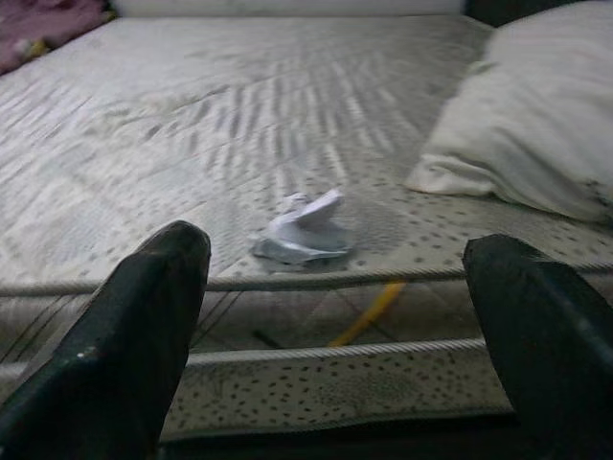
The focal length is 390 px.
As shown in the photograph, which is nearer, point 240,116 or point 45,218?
point 45,218

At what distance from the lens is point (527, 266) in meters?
0.076

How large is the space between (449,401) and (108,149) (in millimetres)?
547

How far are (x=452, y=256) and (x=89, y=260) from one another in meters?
0.342

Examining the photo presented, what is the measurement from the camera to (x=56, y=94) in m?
0.743

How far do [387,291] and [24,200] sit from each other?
16.49 inches

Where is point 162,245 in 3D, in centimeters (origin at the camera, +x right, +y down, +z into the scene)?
(-2.9, 0.4, 8.0)

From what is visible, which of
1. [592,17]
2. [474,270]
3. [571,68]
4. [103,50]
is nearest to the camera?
[474,270]

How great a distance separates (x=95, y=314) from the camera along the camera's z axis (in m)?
0.061

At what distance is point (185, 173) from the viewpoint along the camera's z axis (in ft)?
1.622

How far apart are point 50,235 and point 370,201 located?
1.108ft

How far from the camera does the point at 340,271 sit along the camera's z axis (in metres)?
0.353

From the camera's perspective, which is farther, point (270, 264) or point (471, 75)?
point (471, 75)

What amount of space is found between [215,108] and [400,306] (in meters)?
0.489

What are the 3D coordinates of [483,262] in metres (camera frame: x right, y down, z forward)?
(0.042, 0.008, 0.093)

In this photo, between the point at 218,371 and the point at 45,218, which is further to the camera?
the point at 45,218

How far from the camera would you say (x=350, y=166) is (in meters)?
0.510

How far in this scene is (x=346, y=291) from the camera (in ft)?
1.139

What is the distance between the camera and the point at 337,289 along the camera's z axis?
34.7 cm

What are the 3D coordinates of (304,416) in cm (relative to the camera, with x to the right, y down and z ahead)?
(-0.2, 20.6, 42.6)

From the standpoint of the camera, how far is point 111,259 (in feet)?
1.209

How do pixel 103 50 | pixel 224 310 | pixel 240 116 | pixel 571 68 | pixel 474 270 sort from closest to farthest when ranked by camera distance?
1. pixel 474 270
2. pixel 224 310
3. pixel 571 68
4. pixel 240 116
5. pixel 103 50

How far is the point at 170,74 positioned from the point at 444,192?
666 mm
